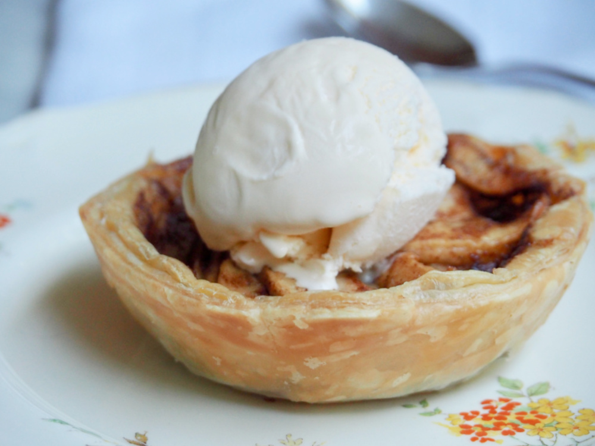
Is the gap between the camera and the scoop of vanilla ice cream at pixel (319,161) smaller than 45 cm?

Yes

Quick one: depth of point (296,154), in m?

0.210 m

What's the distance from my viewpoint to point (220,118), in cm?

21.9 cm

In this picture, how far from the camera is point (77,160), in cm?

31.3 cm

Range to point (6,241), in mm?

268 mm

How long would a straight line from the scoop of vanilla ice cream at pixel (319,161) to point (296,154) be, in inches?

0.2 in

